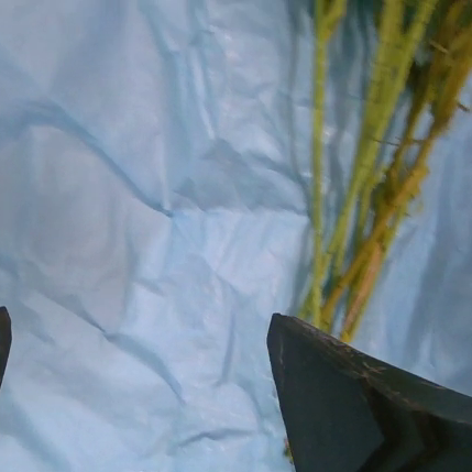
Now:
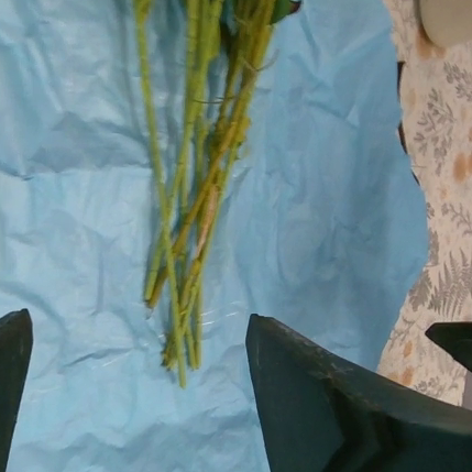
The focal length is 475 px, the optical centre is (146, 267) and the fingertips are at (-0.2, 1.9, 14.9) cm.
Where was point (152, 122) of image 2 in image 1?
[317, 161]
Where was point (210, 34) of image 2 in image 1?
[403, 62]
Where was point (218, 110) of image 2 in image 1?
[392, 154]
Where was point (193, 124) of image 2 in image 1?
[366, 168]
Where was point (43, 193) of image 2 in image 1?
[183, 233]
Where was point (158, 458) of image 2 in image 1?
out of view
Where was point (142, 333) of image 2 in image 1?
[268, 414]
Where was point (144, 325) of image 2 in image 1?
[271, 403]
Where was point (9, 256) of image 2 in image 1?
[132, 306]
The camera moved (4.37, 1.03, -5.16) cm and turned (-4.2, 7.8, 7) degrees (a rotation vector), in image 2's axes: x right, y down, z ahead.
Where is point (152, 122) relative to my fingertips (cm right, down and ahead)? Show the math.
Same point in image 1: (317, 161)
Lens distortion: small
Without the rotation = (317, 161) rotated by (4.2, -7.8, -7) degrees = (234, 112)
Parallax in x = 234 − 152 = 82 px
Pixels from centre = 234 − 146 = 88 px
Depth = (focal length × move right − pixels from centre × move ahead) ÷ parallax = (475 × 4.37 − 88 × (-5.16)) ÷ 82 = (2075.75 − (-454.08)) ÷ 82 = 2529.83 ÷ 82 = 30.9 cm
Right of the camera = (x − centre x) × depth ÷ focal length = (152 − 146) × 30.9 ÷ 475 = 0.4 cm
Down from the camera = (y − centre y) × depth ÷ focal length = (122 − 267) × 30.9 ÷ 475 = -9.4 cm
From the fingertips = (right, down, depth) − fingertips = (0.4, -9.4, 30.9) − (-0.2, 1.9, 14.9) = (0.6, -11.3, 16.0) cm
Between the fingers? no
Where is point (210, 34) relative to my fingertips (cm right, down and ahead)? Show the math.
Same point in image 1: (403, 62)
Lens distortion: small
Without the rotation = (403, 62) rotated by (4.2, -7.8, -7) degrees = (305, 7)
Parallax in x = 305 − 210 = 95 px
Pixels from centre = 305 − 146 = 159 px
Depth = (focal length × move right − pixels from centre × move ahead) ÷ parallax = (475 × 4.37 − 159 × (-5.16)) ÷ 95 = (2075.75 − (-820.44)) ÷ 95 = 2896.19 ÷ 95 = 30.5 cm
Right of the camera ≈ 4.2 cm
Down from the camera ≈ -15.1 cm
From the fingertips = (right, down, depth) − fingertips = (4.2, -15.1, 30.5) − (-0.2, 1.9, 14.9) = (4.4, -17.0, 15.6) cm
Between the fingers? no
